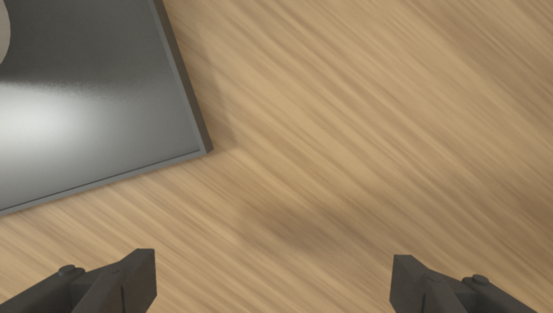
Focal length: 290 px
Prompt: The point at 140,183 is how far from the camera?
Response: 0.149 m

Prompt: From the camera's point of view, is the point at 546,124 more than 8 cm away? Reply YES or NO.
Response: YES

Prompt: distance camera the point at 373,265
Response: 0.153 m

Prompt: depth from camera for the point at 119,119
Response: 0.140 m

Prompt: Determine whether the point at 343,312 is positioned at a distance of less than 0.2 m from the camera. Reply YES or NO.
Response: YES

